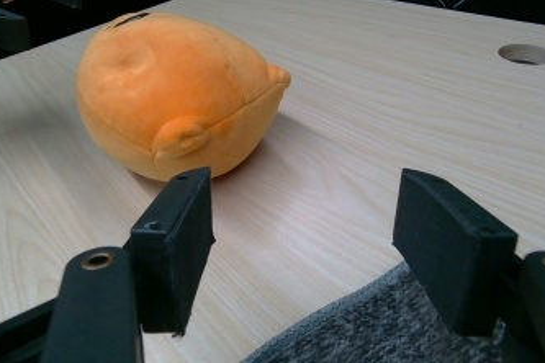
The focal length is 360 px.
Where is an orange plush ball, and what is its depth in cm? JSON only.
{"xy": [182, 89], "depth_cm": 20.7}
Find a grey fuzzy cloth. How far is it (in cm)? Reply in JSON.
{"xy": [355, 321], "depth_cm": 15.5}
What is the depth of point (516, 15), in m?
1.513
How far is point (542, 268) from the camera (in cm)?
6.3
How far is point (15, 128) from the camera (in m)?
0.358
